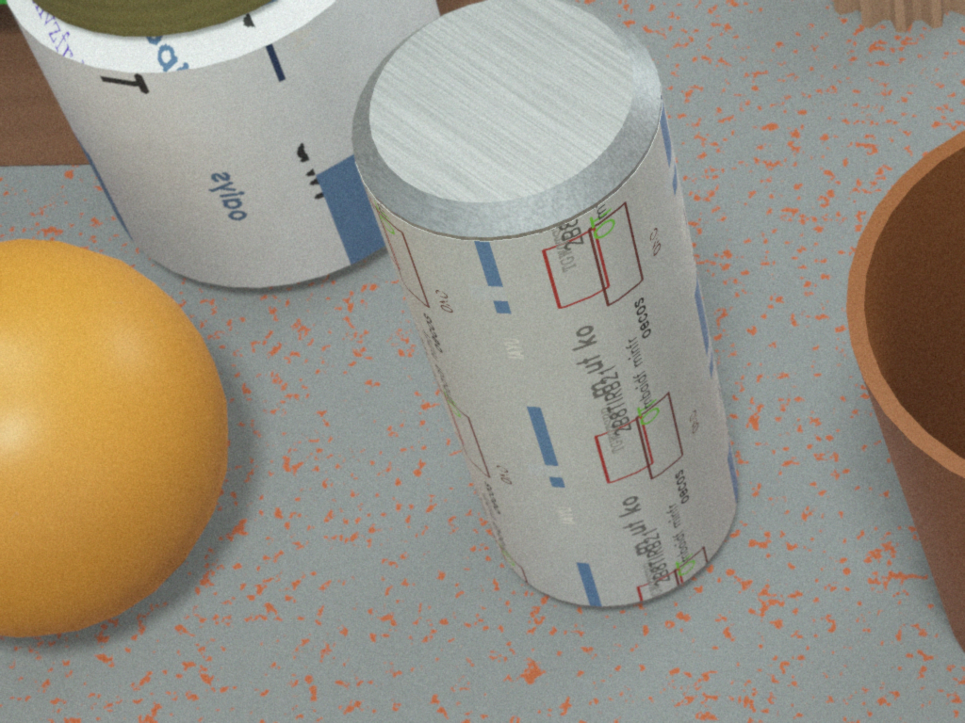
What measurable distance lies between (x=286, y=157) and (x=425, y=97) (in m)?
0.12

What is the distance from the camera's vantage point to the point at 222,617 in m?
0.51

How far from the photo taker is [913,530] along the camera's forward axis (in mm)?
487

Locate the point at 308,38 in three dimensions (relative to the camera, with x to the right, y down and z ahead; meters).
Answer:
(-0.036, -0.067, 0.491)

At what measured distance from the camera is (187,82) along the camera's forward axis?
0.49 metres

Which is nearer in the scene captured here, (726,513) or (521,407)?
(521,407)

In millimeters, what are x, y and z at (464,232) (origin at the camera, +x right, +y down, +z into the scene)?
(-3, -21, 386)

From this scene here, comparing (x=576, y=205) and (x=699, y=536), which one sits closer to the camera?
(x=576, y=205)

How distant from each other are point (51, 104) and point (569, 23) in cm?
23.6

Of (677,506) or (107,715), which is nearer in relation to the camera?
(677,506)

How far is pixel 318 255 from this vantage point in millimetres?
541

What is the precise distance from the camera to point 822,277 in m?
0.53

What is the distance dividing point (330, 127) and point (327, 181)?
16mm

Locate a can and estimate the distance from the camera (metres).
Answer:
(555, 291), 0.397 metres

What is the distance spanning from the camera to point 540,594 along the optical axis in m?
0.50

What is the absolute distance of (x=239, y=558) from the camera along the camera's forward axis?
515mm

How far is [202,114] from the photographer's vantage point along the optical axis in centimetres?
49.8

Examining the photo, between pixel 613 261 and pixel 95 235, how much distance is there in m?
0.21
